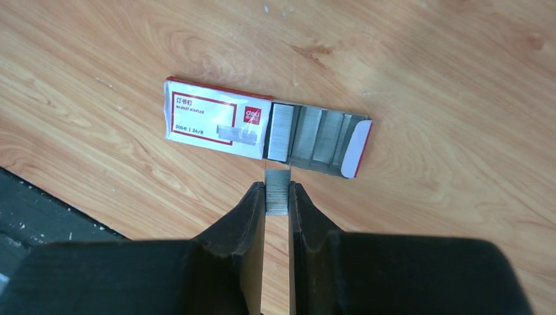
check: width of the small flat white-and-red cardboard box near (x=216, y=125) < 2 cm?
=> no
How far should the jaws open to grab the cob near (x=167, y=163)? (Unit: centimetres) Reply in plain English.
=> I can't find the cob in this picture.
